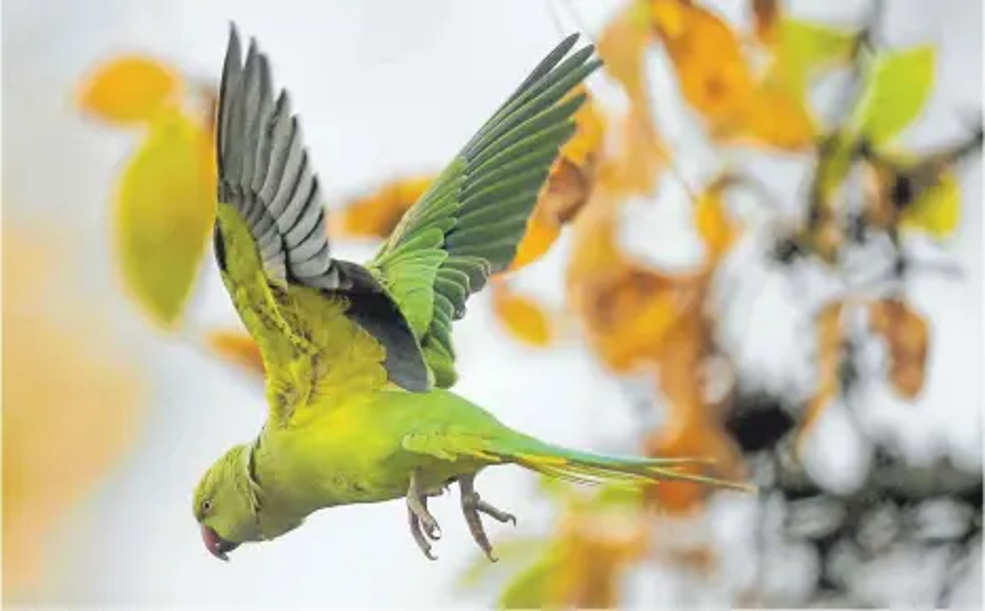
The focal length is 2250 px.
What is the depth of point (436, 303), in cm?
108.6
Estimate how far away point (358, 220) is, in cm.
117.6
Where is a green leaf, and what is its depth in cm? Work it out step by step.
Location: (165, 216)
Edge pixels: (155, 322), (176, 108)
Size in the image = sqrt((176 - 155)**2 + (322 - 108)**2) = 215 px
Physical size ~ 10.5 cm
Distance = focal length * physical size / size in the image = 2250 * 10.5 / 215 = 109.9 cm
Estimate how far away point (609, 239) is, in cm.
129.7
